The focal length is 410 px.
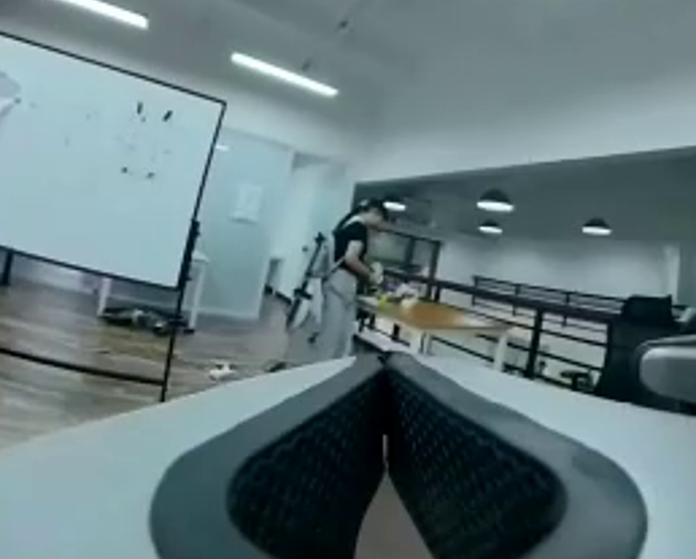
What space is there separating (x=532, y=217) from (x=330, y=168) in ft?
9.622

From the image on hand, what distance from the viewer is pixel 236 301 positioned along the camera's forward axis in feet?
16.699

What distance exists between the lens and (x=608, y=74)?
2.497 metres

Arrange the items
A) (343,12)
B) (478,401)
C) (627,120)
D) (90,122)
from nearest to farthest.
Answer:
1. (478,401)
2. (90,122)
3. (627,120)
4. (343,12)

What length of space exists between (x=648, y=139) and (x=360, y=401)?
314.9 cm

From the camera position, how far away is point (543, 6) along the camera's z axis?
290.5cm

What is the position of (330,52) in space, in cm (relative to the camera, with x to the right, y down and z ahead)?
(-24.4, -276.0, 447.5)

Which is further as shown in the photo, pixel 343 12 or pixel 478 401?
pixel 343 12

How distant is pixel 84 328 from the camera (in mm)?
3287

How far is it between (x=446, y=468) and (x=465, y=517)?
0.44 inches

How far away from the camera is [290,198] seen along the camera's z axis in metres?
5.388

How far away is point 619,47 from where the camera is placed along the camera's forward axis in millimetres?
2388

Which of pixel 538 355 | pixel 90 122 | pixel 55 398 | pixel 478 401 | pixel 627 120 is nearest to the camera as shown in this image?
pixel 478 401

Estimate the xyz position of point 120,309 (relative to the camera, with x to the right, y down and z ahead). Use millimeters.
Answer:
(-2257, 385, 3930)

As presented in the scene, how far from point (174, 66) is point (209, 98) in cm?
340.4

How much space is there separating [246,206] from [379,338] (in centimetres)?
229.4

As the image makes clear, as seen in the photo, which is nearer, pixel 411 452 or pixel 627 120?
pixel 411 452

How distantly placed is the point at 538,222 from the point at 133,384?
199.80 inches

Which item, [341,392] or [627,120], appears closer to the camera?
[341,392]

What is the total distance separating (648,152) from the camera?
7.613 feet

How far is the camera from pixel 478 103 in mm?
3676

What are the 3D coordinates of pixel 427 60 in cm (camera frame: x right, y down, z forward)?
(96.7, -259.3, 434.5)

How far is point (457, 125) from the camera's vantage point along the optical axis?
393.5 centimetres
